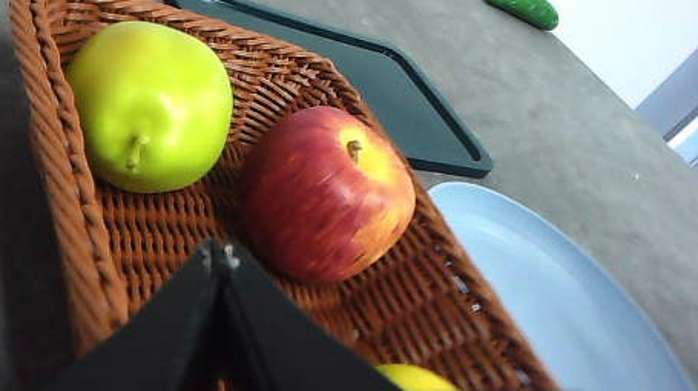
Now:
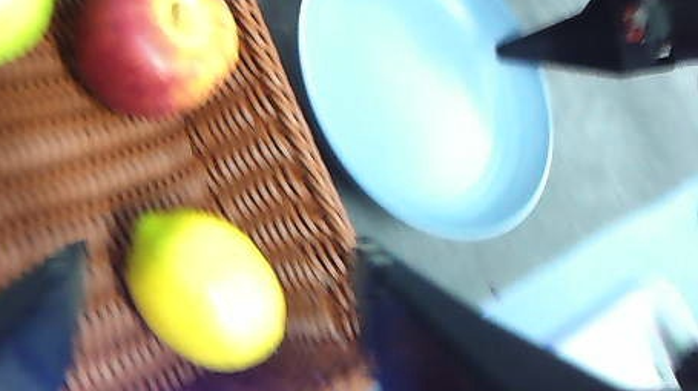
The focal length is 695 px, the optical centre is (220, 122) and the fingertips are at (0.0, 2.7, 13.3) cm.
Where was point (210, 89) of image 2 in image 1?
[389, 239]
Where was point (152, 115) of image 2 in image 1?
[315, 276]
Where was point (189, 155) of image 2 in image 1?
[353, 339]
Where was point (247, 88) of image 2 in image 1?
[420, 257]
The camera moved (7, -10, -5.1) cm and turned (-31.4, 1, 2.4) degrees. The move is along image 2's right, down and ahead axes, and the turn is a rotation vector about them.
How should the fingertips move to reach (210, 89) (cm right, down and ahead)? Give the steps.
Match in image 1: (389, 239)
Lens distortion: small
With the camera's turn undone = (389, 239) rotated by (31.4, -1, -2.4) degrees = (383, -164)
Parallax in y = -164 - 89 = -253 px
Pixels from centre = -164 - 122 = -286 px
Depth = (focal length · move down - pixels from centre · move ahead) / parallax = (695 · (-10) - (-286) · (-5.1)) / (-253) = (-6950 - 1458.6) / (-253) = -8408.6 / (-253) = 33.2 cm
Right of the camera = (x - centre x) · depth / focal length = (210 - 220) · 33.2 / 695 = -0.5 cm
Down from the camera = (y - centre y) · depth / focal length = (89 - 122) · 33.2 / 695 = -1.6 cm
From the fingertips = (right, down, depth) - fingertips = (-0.5, -1.6, 33.2) - (0.0, 2.7, 13.3) = (-0.5, -4.3, 19.9) cm
Would the fingertips close on that exact spot? no
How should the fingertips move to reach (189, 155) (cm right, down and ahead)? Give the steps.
Match in image 1: (353, 339)
Lens distortion: small
With the camera's turn undone = (353, 339) rotated by (31.4, -1, -2.4) degrees = (339, -58)
Parallax in y = -58 - 155 = -213 px
Pixels from centre = -58 - 122 = -180 px
Depth = (focal length · move down - pixels from centre · move ahead) / parallax = (695 · (-10) - (-180) · (-5.1)) / (-213) = (-6950 - 918) / (-213) = -7868 / (-213) = 36.9 cm
Right of the camera = (x - centre x) · depth / focal length = (189 - 220) · 36.9 / 695 = -1.6 cm
Down from the camera = (y - centre y) · depth / focal length = (155 - 122) · 36.9 / 695 = 1.8 cm
From the fingertips = (right, down, depth) - fingertips = (-1.6, 1.8, 36.9) - (0.0, 2.7, 13.3) = (-1.6, -0.9, 23.6) cm
Would the fingertips close on that exact spot? no
